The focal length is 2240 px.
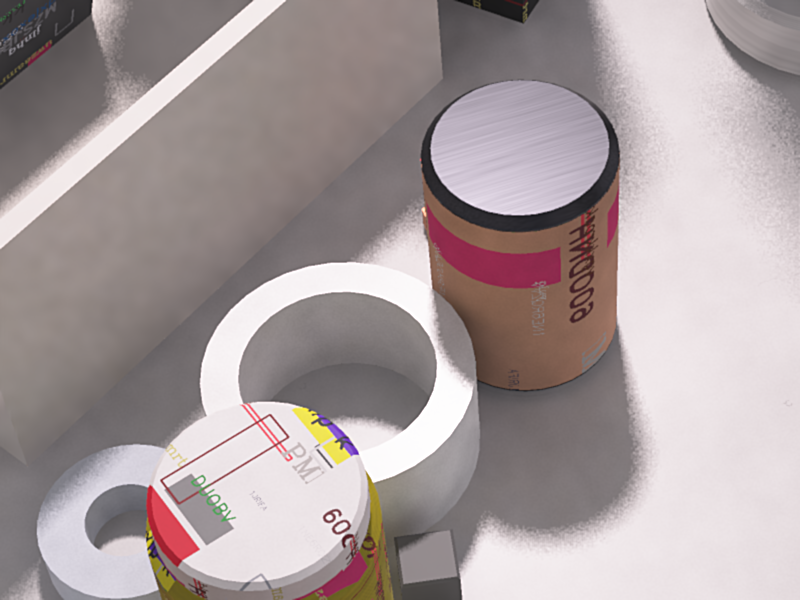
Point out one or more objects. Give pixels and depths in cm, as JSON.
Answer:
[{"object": "cube", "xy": [428, 566], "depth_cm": 82.3}]

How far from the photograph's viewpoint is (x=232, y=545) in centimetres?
69.0

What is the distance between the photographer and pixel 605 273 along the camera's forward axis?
2.809 ft

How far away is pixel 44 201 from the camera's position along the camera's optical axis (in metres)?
0.813

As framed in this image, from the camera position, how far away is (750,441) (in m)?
0.873

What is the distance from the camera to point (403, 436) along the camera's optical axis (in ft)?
2.716

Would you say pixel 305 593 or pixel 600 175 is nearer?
pixel 305 593

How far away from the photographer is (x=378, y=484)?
0.819 meters

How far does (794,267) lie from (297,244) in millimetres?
208

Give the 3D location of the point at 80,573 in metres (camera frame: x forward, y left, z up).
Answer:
(0.835, 0.119, -0.102)

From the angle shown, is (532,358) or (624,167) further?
(624,167)

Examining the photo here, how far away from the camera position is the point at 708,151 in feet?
3.163

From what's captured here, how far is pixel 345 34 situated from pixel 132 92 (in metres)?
0.132

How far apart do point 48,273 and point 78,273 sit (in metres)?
0.018

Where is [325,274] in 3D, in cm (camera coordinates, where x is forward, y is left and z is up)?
(87.6, 2.9, 1.0)

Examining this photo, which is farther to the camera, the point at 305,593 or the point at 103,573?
the point at 103,573

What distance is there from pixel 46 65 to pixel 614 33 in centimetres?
25.8

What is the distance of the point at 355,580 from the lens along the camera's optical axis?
0.702 metres
